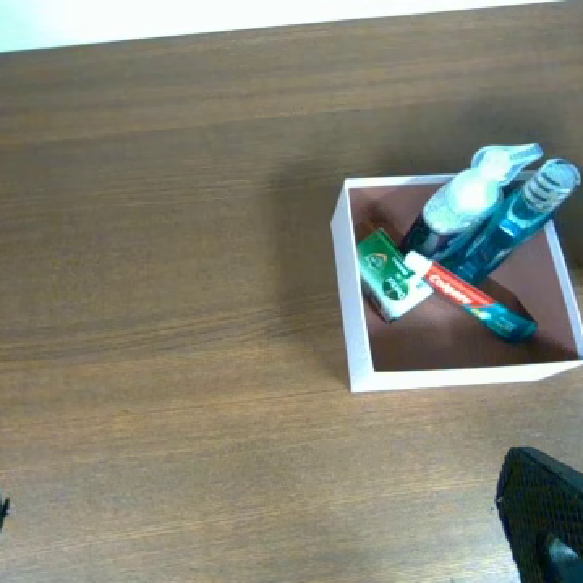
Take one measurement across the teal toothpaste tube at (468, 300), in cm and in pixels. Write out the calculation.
Physical size ≈ 14.5 cm
Opposite edges: (405, 262), (528, 336)
Size in the image = √((528 − 405)² + (336 − 262)²) = 144 px
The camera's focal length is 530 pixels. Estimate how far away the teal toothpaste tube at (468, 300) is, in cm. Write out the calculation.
Distance = focal length × physical size ÷ size in the image = 530 × 14.5 ÷ 144 = 53.4 cm
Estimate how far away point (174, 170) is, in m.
0.62
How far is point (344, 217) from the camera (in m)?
0.51
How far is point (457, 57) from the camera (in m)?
0.68
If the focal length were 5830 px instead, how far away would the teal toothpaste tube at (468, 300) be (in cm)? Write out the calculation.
Distance = focal length × physical size ÷ size in the image = 5830 × 14.5 ÷ 144 = 587.0 cm
